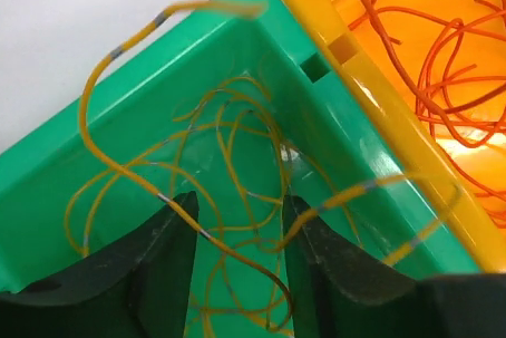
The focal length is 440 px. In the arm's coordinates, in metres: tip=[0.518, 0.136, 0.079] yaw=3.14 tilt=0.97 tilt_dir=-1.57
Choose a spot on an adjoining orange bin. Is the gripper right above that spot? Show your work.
Adjoining orange bin: at (376, 115)
Going straight down, the gripper lands at: (244, 199)
Gap right in the picture ≈ 0.041 m
Gap up in the picture ≈ 0.025 m
Picture right, in the arm's axes = (cos(yaw), sin(yaw)) = (cos(3.14), sin(3.14)) = (-1.000, 0.002)
Picture up, in the arm's axes = (-sin(yaw), cos(yaw)) = (-0.002, -1.000)
Move = gap right × picture right + gap up × picture up = 0.041 × (-1.000, 0.002) + 0.025 × (-0.002, -1.000) = (-0.041, -0.025) m
New position = tip + move = (0.518, 0.136) + (-0.041, -0.025) = (0.477, 0.111) m
Distance to move = √((-0.041)² + (-0.025)²) = 0.048 m
Lined up (within 0.02 m)? 0.048 ≥ 0.02, so no
